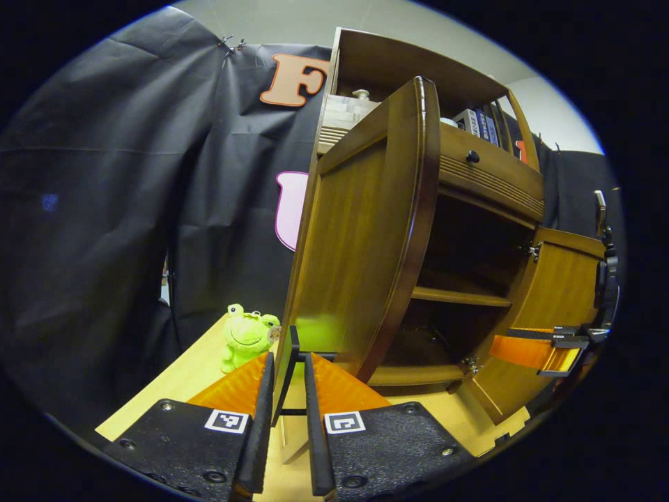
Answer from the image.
[request] Compute the depth of pixel column 240, row 160 in camera coordinates. Use centimetres. Reply in plain English.
[reply] The estimated depth of pixel column 240, row 160 from the camera is 58.3 centimetres.
[request] Compute the depth of pixel column 401, row 148 in camera coordinates. Use centimetres. Reply in plain English.
[reply] The estimated depth of pixel column 401, row 148 from the camera is 11.7 centimetres.
[request] Compute the depth of pixel column 122, row 148 in camera coordinates. Use centimetres. Reply in plain English.
[reply] The estimated depth of pixel column 122, row 148 from the camera is 27.7 centimetres.
[request] Compute the depth of pixel column 205, row 217 in camera coordinates. Use centimetres. Reply in plain English.
[reply] The estimated depth of pixel column 205, row 217 from the camera is 56.2 centimetres.
[request] Compute the depth of pixel column 259, row 420 in camera coordinates. Use centimetres. Reply in plain English.
[reply] The estimated depth of pixel column 259, row 420 from the camera is 6.0 centimetres.
[request] Compute the depth of pixel column 420, row 245 in camera coordinates. Use centimetres. Reply in plain English.
[reply] The estimated depth of pixel column 420, row 245 from the camera is 11.2 centimetres.
[request] Depth estimate for pixel column 166, row 355, please. Use centimetres. Reply in plain English.
[reply] Pixel column 166, row 355 has a depth from the camera of 54.1 centimetres.
[request] Any idea how far pixel column 205, row 217 is from pixel column 259, row 420 in centimetres? Reply in plain English.
[reply] Between pixel column 205, row 217 and pixel column 259, row 420, the distance is 63.8 centimetres.
